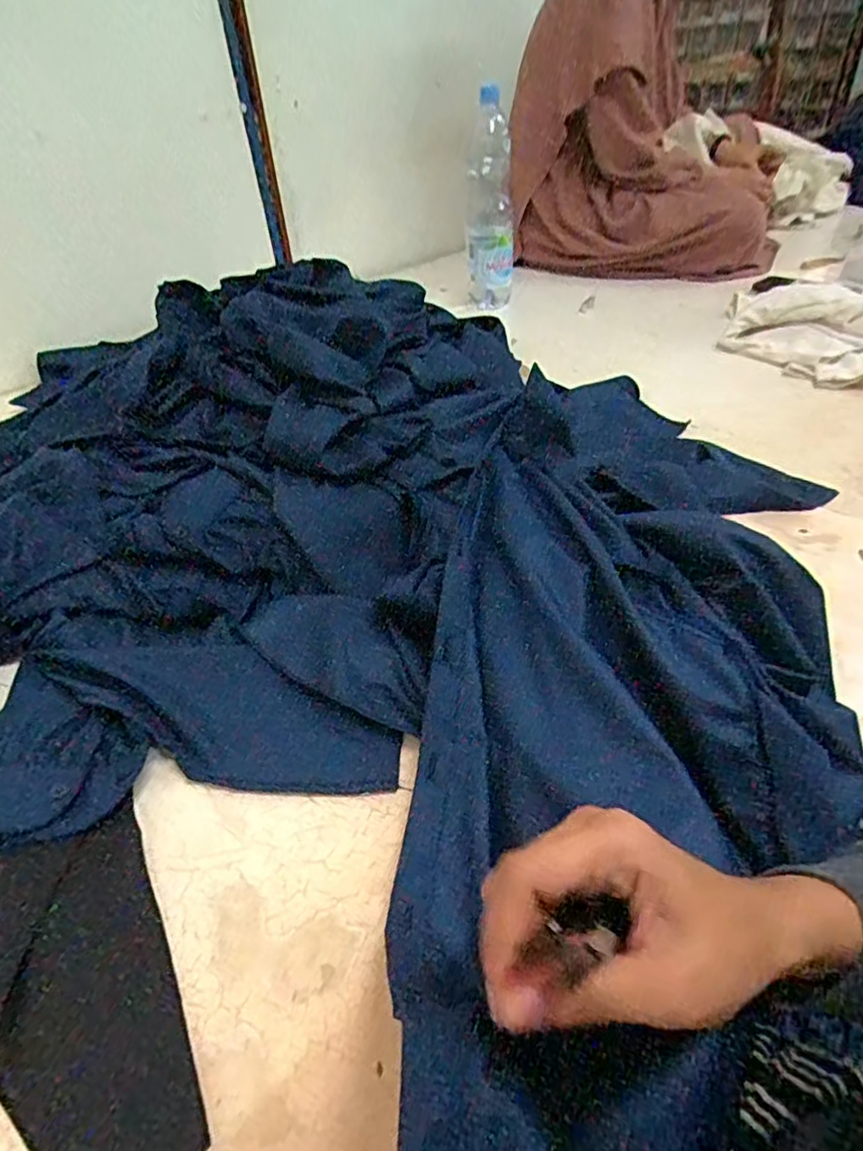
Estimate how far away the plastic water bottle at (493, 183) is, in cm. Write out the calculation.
Edge pixels: (490, 82), (490, 310)
Actual span: about 43.1 cm
Apparent span = 310 - 82 = 228 px
Focal length: about 630 px
Distance from the camera = focal length * actual span / apparent span = 630 * 43.1 / 228 = 119.1 cm
